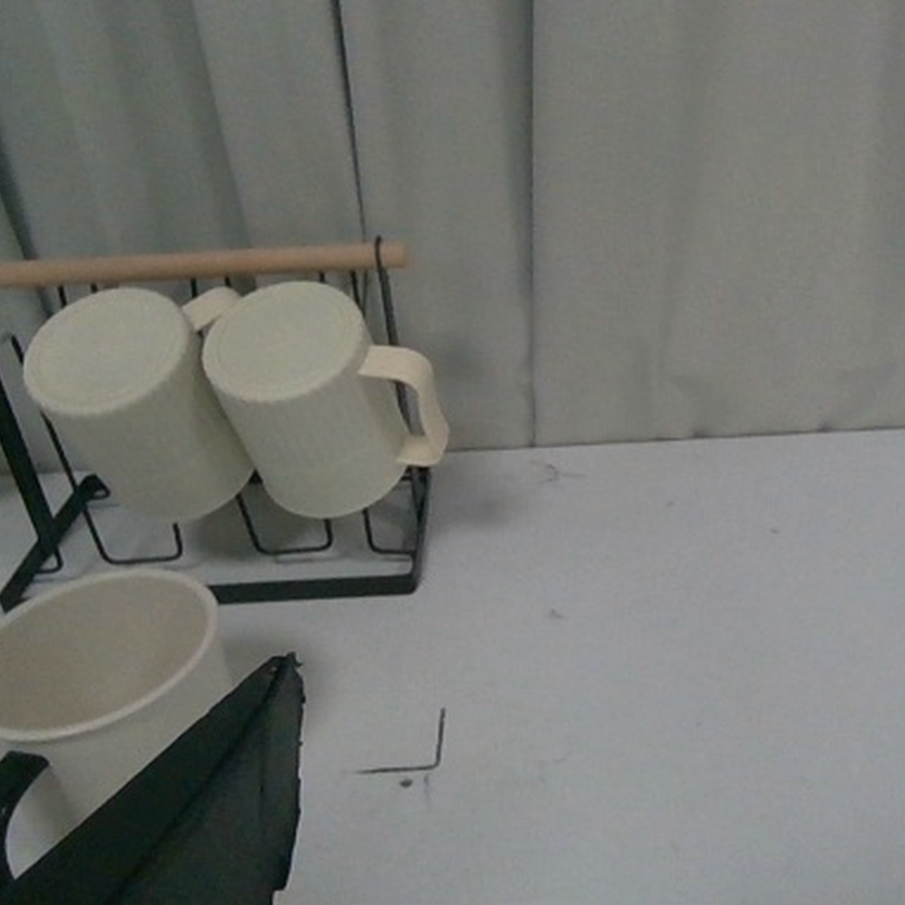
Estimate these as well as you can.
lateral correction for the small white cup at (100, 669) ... Left
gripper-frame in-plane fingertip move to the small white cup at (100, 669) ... 9 in to the left and 9 in down
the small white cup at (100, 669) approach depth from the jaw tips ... 9 in
